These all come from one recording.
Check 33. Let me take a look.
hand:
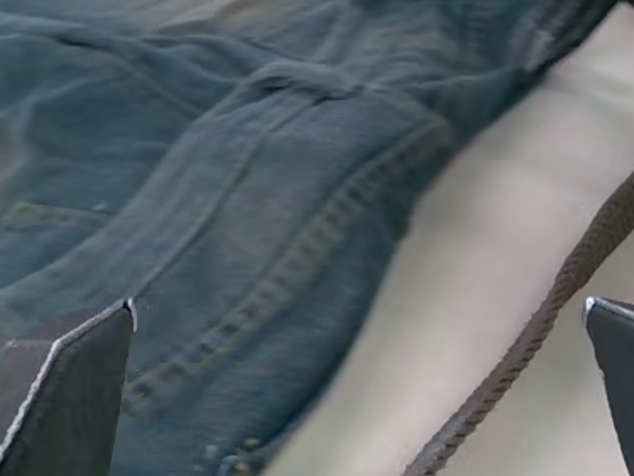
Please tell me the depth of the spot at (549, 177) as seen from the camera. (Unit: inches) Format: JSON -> {"estimate_in": 11.2}
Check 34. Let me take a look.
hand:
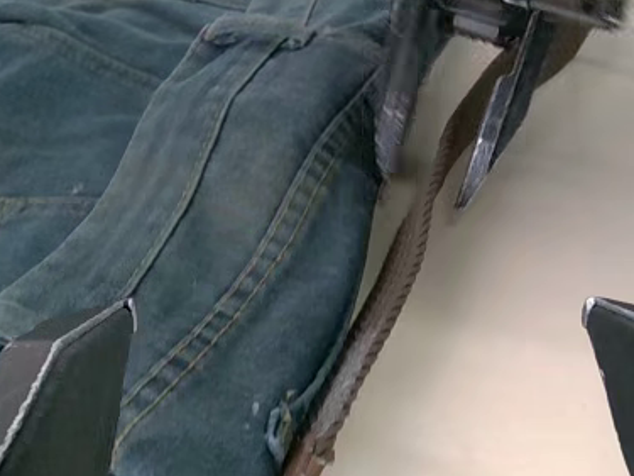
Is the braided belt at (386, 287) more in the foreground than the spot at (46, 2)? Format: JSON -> {"estimate": true}
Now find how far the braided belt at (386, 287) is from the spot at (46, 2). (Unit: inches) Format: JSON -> {"estimate_in": 11.3}
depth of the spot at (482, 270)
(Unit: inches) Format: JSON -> {"estimate_in": 9.3}
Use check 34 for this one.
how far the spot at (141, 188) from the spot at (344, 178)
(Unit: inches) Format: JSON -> {"estimate_in": 3.1}
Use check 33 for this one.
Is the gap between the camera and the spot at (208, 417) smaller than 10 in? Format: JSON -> {"estimate": true}
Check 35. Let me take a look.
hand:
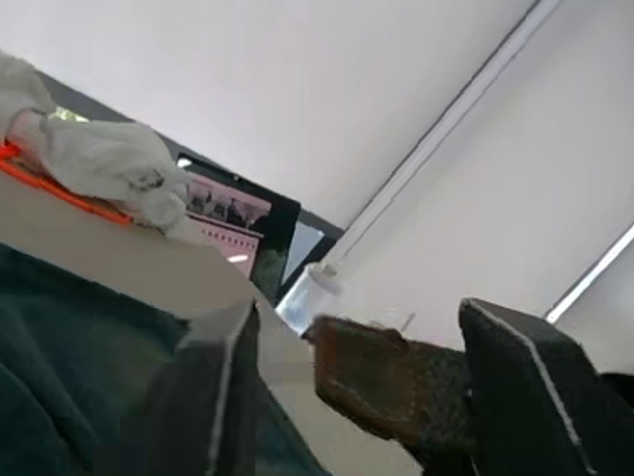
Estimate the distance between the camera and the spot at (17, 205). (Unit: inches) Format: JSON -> {"estimate_in": 21.3}
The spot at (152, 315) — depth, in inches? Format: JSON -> {"estimate_in": 20.8}
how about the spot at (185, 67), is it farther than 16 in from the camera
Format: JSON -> {"estimate": true}
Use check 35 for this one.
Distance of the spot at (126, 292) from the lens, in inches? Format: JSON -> {"estimate_in": 21.3}
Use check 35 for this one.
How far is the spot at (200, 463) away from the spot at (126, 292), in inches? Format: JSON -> {"estimate_in": 19.8}
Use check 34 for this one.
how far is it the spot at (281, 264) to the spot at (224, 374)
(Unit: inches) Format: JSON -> {"estimate_in": 1.8}
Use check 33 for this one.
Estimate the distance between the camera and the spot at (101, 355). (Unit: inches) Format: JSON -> {"estimate_in": 3.4}
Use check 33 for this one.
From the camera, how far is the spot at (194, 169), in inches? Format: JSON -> {"estimate_in": 10.5}
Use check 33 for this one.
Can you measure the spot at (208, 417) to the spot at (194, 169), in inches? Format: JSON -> {"estimate_in": 4.5}
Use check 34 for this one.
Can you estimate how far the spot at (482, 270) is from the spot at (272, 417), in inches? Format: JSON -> {"estimate_in": 3.7}
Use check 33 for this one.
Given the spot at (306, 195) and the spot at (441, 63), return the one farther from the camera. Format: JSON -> {"estimate": "spot at (441, 63)"}
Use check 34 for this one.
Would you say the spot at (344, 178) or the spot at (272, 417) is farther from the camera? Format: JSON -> {"estimate": "spot at (344, 178)"}
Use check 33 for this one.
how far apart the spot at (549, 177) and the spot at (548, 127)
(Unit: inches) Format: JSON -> {"estimate_in": 1.5}
